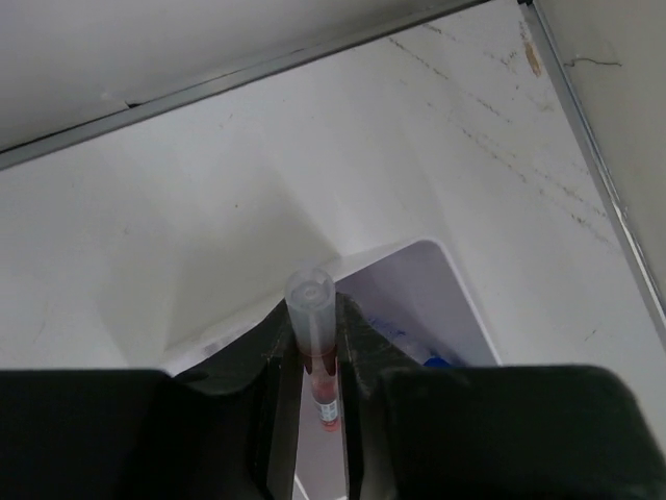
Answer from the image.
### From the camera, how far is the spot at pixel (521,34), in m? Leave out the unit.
0.347

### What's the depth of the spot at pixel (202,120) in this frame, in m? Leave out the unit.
0.276

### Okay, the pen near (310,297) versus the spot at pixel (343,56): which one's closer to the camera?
pen near (310,297)

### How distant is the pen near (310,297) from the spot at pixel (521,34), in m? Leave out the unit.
0.357

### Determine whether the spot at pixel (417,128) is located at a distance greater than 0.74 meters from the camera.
no

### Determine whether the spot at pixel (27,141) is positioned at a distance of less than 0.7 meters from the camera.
yes

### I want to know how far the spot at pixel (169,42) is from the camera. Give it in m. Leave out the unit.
0.270

